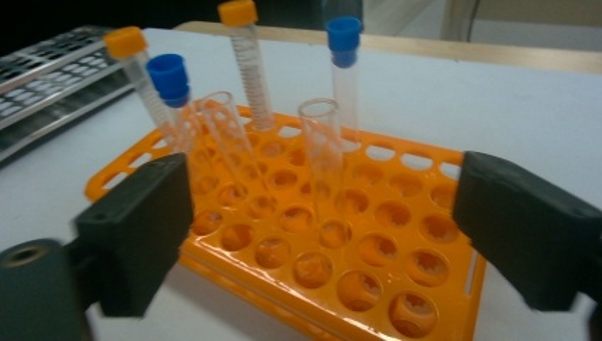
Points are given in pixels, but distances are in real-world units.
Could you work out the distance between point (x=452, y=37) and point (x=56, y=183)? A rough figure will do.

163cm

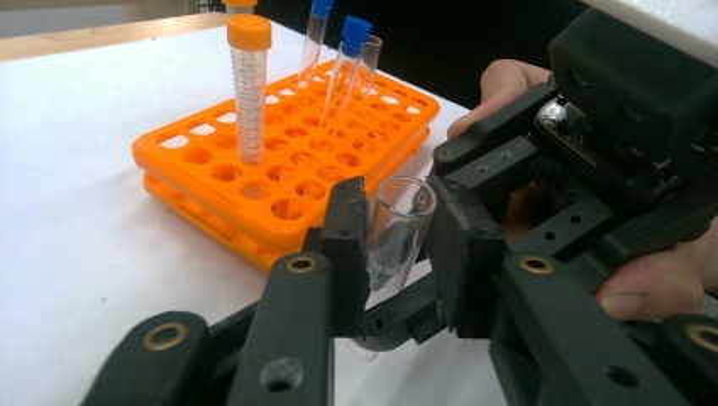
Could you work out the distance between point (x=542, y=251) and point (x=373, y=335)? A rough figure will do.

6cm

